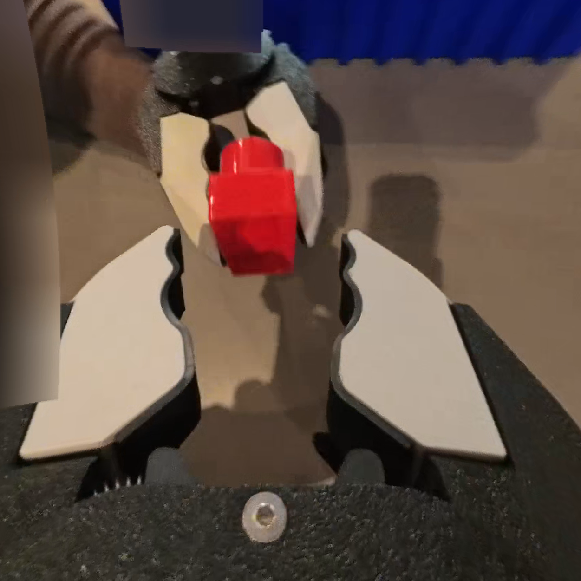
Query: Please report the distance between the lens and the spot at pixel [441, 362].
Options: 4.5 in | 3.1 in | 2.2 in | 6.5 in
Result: 3.1 in
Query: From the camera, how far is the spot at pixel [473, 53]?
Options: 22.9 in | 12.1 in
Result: 12.1 in
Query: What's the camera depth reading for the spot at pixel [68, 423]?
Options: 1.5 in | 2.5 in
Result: 2.5 in
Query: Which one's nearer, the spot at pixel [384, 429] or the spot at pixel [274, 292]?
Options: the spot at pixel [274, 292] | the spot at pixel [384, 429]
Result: the spot at pixel [384, 429]
